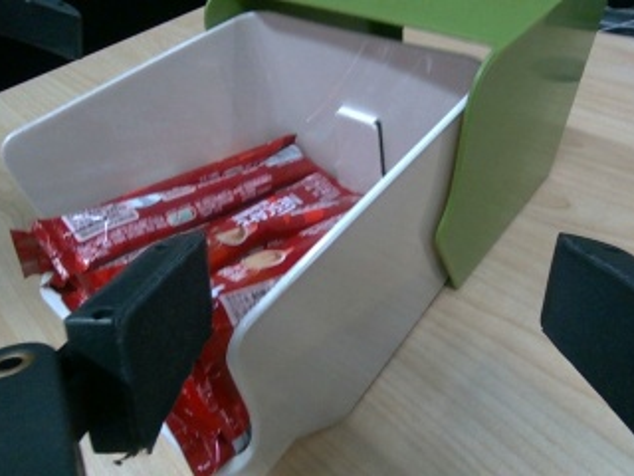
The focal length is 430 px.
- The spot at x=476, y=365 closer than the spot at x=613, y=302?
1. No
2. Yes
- 1. No
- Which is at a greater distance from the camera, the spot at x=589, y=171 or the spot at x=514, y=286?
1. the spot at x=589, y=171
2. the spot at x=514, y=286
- 1. the spot at x=589, y=171
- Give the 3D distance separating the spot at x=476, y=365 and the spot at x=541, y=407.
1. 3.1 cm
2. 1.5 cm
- 1. 3.1 cm
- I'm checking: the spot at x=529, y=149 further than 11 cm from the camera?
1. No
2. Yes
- 2. Yes
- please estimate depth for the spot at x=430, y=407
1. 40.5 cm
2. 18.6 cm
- 2. 18.6 cm
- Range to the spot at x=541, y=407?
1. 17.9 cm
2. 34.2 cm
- 1. 17.9 cm
